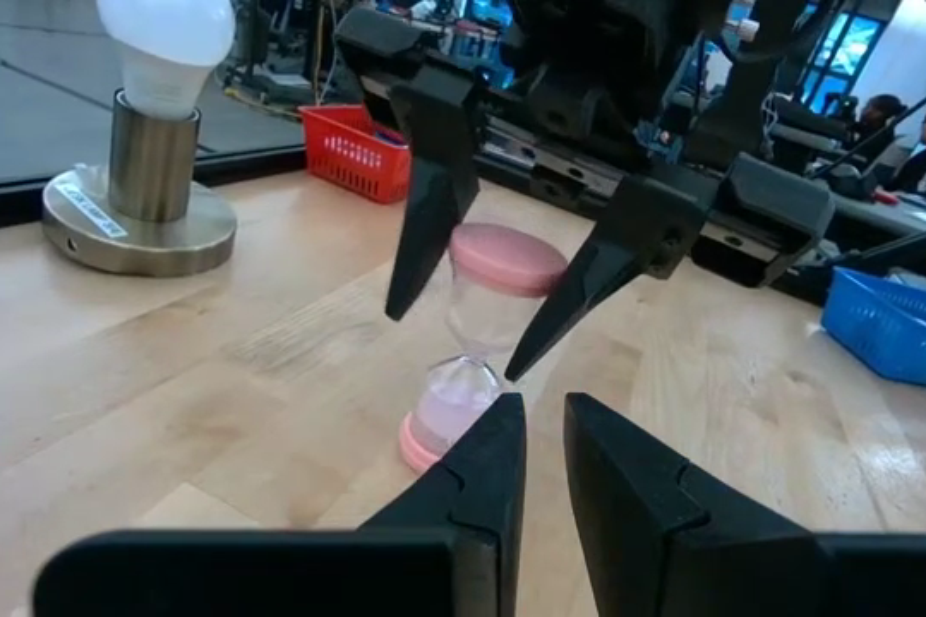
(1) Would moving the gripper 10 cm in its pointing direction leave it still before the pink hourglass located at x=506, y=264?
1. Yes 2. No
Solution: 2
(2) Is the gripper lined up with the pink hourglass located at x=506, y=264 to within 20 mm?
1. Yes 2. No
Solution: 1
